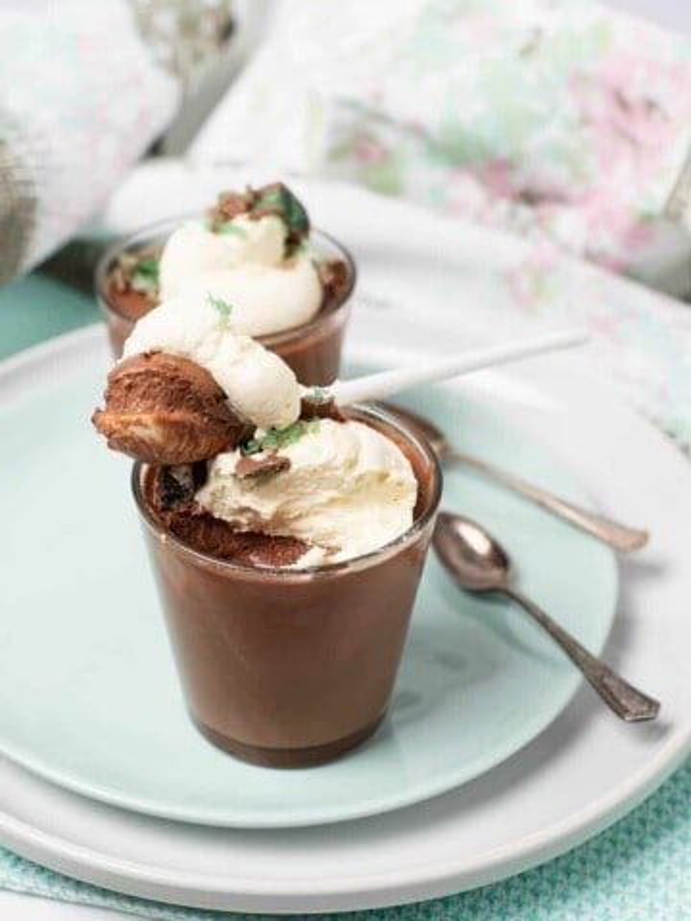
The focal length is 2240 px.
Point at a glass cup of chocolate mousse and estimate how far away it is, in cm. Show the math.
Location: (286, 620)
Opposite edges: (217, 743), (398, 421)
Span in the image = √((398 - 217)² + (743 - 421)²) = 369 px
Physical span ≈ 8.9 cm
Distance = focal length × physical span / span in the image = 2240 × 8.9 / 369 = 54.0 cm
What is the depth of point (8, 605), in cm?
61.1
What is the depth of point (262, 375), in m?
0.515
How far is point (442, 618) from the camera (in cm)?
61.2
